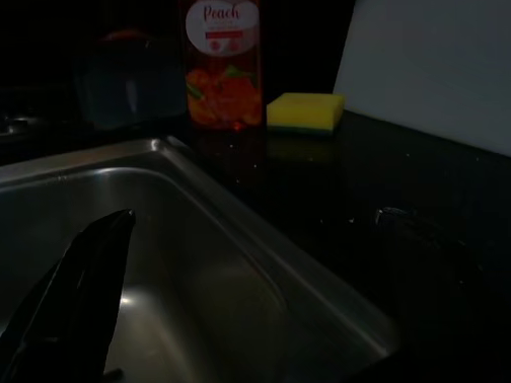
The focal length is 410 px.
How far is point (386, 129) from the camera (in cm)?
45.5
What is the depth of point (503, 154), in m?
0.373
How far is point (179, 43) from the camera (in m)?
0.509
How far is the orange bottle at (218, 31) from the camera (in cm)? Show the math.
Actual size ≈ 7.9 cm
Edges: (182, 32), (258, 30)
Apparent size = sqrt((258 - 182)^2 + (32 - 30)^2) = 76 px
Depth = focal length * actual size / apparent size = 410 * 7.9 / 76 = 42.6 cm
